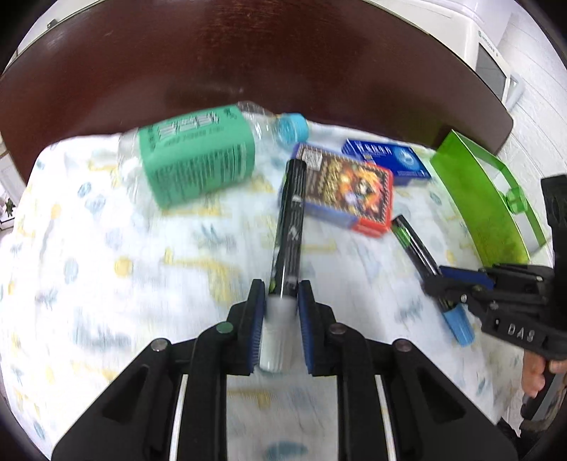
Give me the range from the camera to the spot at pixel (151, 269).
Close to 11.9 cm.
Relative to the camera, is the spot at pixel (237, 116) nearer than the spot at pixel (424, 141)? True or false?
true
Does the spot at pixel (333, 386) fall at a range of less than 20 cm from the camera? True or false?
true
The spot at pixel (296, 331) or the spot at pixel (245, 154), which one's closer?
It looks like the spot at pixel (296, 331) is nearer.
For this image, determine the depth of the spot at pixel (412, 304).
Roughly 13.8 cm.
